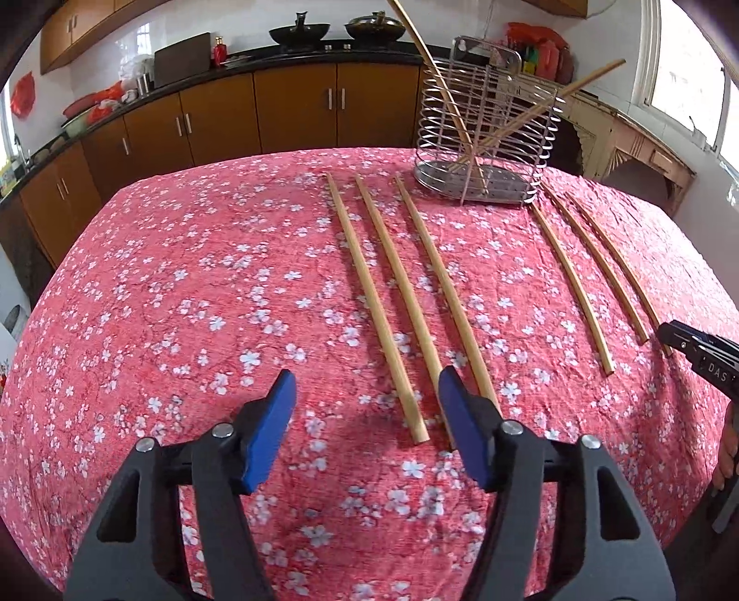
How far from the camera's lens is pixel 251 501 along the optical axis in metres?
0.09

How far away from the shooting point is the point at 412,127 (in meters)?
1.20

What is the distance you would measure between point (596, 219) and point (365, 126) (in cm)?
118.8

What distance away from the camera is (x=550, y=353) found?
14.9 centimetres

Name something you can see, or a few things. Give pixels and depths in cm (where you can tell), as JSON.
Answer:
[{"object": "red floral tablecloth", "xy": [184, 323], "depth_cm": 15.2}, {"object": "wire utensil holder", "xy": [484, 134]}]

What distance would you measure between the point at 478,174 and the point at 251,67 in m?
1.23

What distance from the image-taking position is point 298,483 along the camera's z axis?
0.335ft

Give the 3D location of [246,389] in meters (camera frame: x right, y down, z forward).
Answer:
(-0.061, 0.045, 0.130)

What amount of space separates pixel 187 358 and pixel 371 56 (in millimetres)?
1331

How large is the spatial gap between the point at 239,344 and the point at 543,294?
0.20 metres

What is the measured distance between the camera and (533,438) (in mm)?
66

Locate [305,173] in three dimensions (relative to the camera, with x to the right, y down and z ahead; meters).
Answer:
(-0.069, -0.138, 0.283)

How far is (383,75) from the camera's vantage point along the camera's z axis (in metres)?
0.98

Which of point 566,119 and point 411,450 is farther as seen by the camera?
point 566,119

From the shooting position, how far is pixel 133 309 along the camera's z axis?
15.5cm

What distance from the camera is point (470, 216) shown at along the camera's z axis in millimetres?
240

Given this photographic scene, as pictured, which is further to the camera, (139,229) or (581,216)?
(581,216)

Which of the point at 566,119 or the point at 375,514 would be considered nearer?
the point at 375,514
